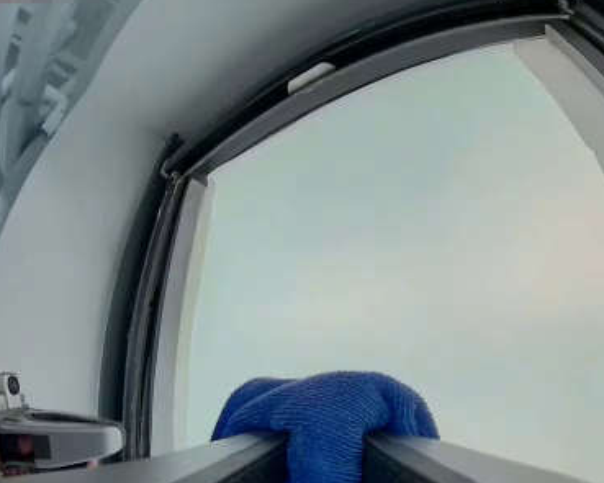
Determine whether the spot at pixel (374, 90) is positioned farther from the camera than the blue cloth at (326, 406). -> Yes.
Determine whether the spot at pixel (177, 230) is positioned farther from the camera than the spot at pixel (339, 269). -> Yes.
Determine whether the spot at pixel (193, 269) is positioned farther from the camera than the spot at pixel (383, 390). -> Yes.
